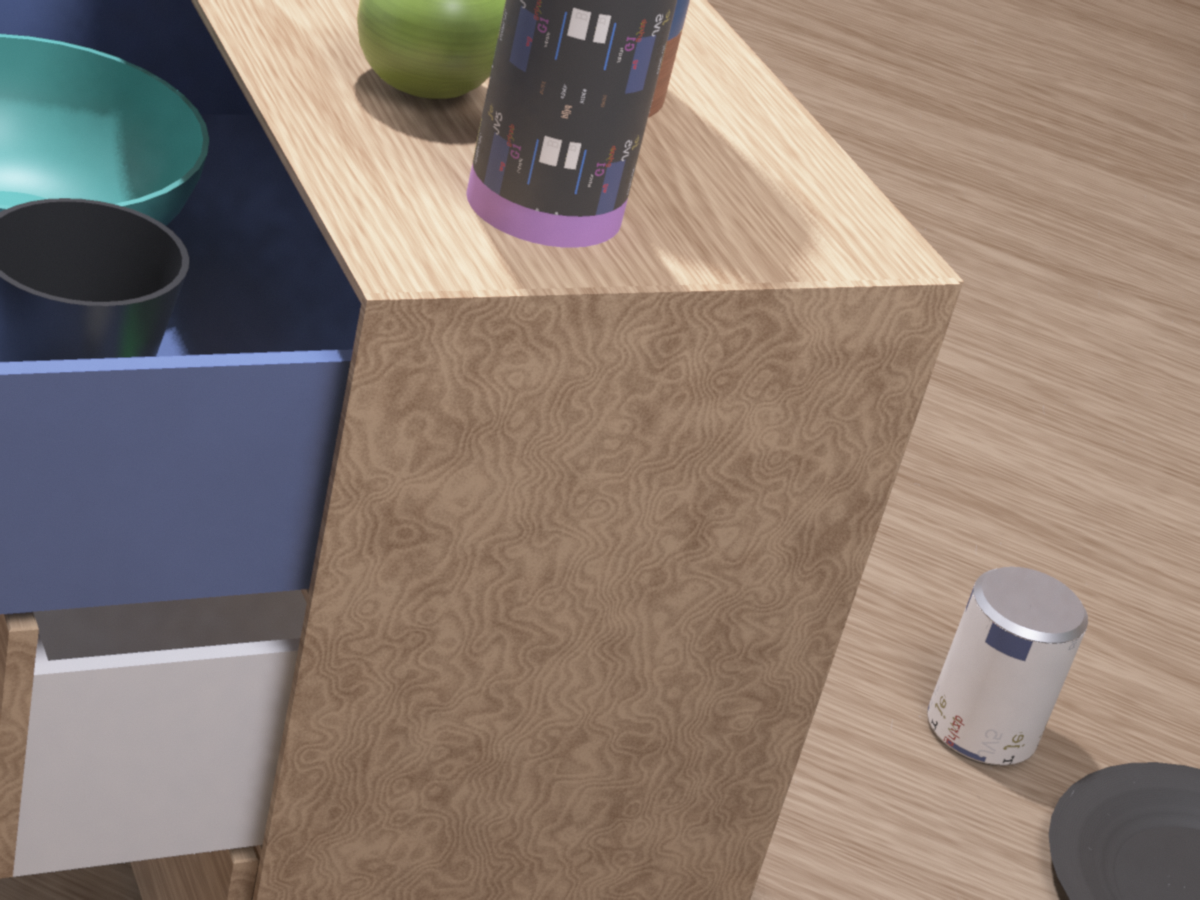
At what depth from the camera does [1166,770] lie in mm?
1520

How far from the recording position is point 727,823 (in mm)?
1203

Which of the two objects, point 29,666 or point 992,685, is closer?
point 29,666

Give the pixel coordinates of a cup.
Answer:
(88,270)

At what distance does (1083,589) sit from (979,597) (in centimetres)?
25.4

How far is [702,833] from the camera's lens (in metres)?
1.200

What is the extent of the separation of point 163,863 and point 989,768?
55.8 cm

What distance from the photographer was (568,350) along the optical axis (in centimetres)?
97.7

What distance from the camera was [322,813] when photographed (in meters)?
1.085

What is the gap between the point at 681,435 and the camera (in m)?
1.030

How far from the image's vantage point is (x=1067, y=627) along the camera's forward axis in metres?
1.461

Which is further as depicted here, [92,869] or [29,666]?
[92,869]

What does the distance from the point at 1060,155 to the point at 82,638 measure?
4.565 feet

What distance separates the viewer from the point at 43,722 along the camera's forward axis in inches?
39.39

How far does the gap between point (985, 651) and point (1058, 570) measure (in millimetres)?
264

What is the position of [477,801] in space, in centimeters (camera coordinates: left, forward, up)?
(5.8, 112.1, -16.6)

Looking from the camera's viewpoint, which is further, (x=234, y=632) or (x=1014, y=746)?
(x=1014, y=746)

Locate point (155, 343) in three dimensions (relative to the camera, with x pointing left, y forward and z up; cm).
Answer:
(19.9, 106.0, 4.8)
